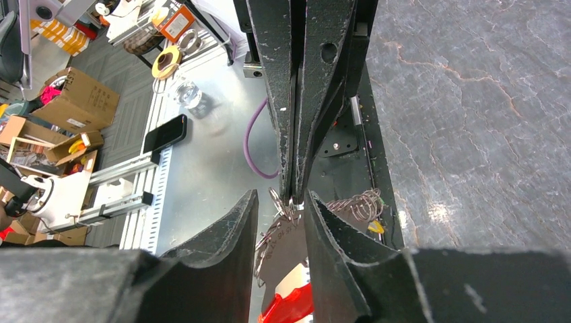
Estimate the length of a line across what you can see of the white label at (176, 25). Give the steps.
Actual span ≈ 7.5 cm
Opposite edges: (169, 34), (184, 17)
Span in pixels = √((184 - 169)² + (34 - 17)²) = 23 px
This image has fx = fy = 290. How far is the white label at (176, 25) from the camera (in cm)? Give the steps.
Distance = focal length · actual span / span in pixels = 290 · 7.5 / 23 = 94.6 cm
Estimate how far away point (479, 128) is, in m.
0.413
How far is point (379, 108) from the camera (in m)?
0.502
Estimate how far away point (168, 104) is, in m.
0.821
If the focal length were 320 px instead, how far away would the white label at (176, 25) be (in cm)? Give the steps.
Distance = focal length · actual span / span in pixels = 320 · 7.5 / 23 = 104.3 cm
